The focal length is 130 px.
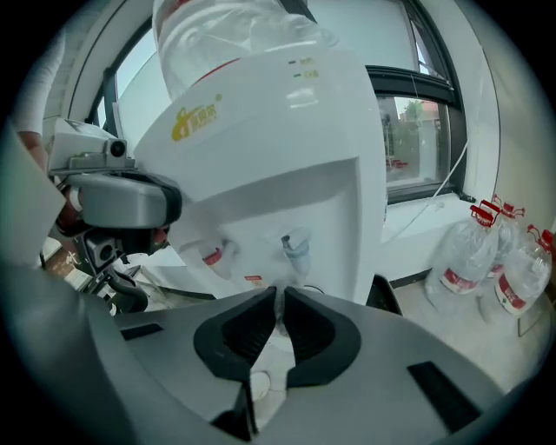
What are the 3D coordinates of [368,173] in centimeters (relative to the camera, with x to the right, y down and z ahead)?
(8.1, -4.4, 10.1)

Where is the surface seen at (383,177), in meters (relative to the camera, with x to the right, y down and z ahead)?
(0.097, -0.042, 0.100)

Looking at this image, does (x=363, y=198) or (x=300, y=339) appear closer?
(x=300, y=339)

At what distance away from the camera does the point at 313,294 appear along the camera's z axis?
0.088m

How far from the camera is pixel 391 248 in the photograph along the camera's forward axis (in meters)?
0.462

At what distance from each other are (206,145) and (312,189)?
0.109m

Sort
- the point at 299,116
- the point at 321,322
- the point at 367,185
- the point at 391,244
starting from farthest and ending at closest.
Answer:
the point at 391,244, the point at 367,185, the point at 299,116, the point at 321,322

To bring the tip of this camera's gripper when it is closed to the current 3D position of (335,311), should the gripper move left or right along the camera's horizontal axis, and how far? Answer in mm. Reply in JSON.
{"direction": "right", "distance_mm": 38}

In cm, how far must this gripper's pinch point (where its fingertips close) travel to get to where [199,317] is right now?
6.5

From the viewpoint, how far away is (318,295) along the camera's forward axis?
0.277ft

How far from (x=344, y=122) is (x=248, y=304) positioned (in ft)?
0.479

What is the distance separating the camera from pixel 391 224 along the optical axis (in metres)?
0.540

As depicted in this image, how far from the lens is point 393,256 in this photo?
46.6 centimetres

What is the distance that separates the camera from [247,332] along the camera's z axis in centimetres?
6.5

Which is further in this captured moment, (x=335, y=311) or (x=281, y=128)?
(x=281, y=128)

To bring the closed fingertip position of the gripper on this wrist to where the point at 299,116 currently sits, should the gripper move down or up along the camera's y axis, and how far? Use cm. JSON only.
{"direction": "up", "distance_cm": 13.3}

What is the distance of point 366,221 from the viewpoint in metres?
0.129

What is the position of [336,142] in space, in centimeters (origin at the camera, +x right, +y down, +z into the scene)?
(4.5, -6.4, 9.0)

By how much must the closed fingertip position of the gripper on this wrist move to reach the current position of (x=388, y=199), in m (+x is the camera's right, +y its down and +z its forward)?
(0.694, -0.196, 0.572)

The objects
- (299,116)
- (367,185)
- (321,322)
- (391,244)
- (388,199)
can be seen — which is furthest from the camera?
(388,199)

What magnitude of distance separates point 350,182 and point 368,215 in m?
0.044

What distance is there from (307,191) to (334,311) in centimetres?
10.1

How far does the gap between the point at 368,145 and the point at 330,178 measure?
4.4 cm

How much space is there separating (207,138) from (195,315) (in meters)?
0.133

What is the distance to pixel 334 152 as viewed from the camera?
0.095m

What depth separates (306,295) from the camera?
84 millimetres

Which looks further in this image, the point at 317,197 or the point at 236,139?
the point at 317,197
